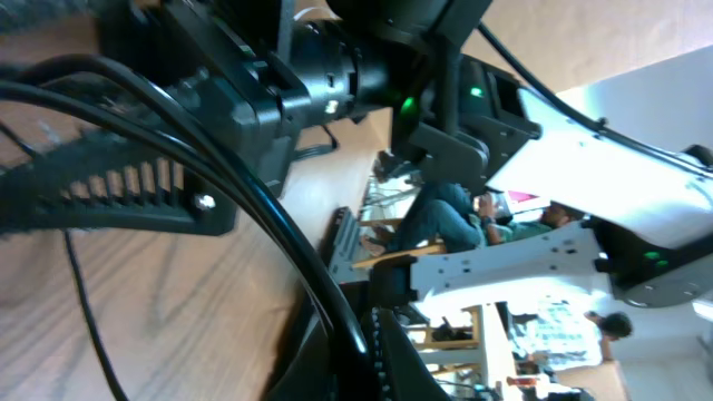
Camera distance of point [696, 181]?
24.1 cm.
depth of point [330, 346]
7.3 cm.
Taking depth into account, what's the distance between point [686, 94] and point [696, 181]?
289.3 cm.
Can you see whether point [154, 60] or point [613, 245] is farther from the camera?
Point [613, 245].
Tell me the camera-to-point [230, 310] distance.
38.4 cm.
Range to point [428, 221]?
187.8 cm.
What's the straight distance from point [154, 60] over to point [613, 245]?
38.3 cm.
